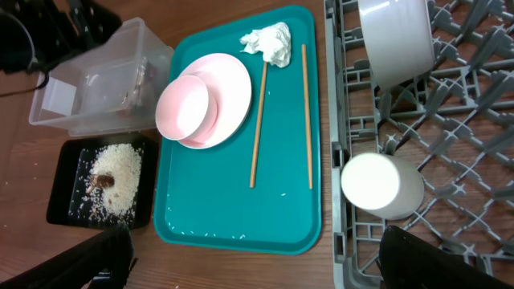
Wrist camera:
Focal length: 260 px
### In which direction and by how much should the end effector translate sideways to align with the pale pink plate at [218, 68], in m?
About 0.071 meters left.

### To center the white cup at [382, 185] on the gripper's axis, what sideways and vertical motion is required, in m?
The gripper should go 0.121 meters right and 0.069 meters down.

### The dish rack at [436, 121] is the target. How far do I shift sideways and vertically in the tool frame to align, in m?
Aligning the claw with the dish rack at [436, 121] in the gripper frame takes 0.230 meters right and 0.040 meters down.

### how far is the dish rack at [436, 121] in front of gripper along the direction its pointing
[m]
Looks like 0.241 meters.

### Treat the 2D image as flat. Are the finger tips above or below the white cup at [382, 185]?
The finger tips appear below the white cup at [382, 185] in the 2D image.

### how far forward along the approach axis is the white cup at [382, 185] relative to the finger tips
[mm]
That'd be 138 millimeters.

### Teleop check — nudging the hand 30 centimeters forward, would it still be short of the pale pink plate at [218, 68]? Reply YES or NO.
YES.

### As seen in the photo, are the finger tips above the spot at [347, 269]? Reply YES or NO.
YES.

